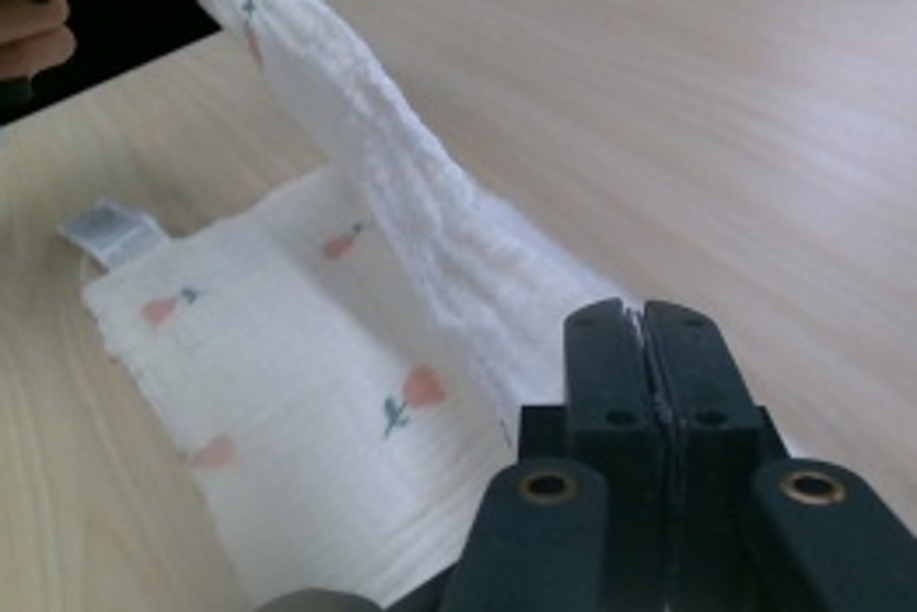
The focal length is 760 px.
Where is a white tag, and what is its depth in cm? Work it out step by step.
Position in the image: (117, 232)
Edge pixels: (90, 250), (145, 213)
Span in pixels = sqrt((145 - 90)^2 + (250 - 213)^2) = 66 px
Real span ≈ 3.1 cm
Depth = focal length * real span / span in pixels = 760 * 3.1 / 66 = 35.7 cm
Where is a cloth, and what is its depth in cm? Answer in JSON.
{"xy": [334, 330], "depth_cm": 28.5}
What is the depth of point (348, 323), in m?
0.28
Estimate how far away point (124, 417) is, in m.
0.28
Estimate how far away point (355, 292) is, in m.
0.29
